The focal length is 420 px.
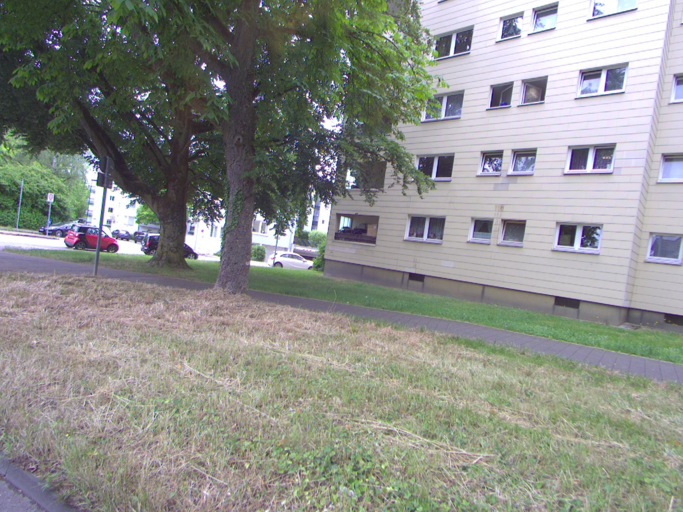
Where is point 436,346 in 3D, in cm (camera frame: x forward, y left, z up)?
(653, -147, -135)

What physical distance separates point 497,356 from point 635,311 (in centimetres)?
1160

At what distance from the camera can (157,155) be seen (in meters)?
14.9

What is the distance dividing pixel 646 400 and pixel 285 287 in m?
10.5

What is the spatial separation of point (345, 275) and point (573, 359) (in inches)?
614

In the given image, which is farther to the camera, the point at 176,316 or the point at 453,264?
the point at 453,264

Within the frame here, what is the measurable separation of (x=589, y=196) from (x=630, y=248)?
2.12 m

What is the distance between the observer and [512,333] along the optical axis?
951 cm

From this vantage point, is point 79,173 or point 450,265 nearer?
point 450,265

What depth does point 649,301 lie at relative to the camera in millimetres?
14625

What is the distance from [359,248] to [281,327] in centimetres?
1534

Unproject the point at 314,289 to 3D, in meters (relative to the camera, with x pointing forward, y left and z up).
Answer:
(14.61, 0.95, -1.12)

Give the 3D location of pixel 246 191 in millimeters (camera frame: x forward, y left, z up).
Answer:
(7852, 1776, 1161)

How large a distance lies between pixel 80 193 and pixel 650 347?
51.1 metres

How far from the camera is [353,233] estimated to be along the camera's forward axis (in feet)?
75.2

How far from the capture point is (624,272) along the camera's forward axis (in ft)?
45.6

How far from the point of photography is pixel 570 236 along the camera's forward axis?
15.7m

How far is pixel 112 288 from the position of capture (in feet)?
27.3

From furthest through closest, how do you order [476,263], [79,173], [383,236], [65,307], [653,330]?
[79,173], [383,236], [476,263], [653,330], [65,307]

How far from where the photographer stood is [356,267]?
69.7 feet

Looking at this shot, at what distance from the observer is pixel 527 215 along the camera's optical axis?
1603cm

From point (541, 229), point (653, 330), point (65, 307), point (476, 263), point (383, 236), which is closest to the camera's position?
point (65, 307)

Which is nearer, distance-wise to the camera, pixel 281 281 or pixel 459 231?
pixel 281 281
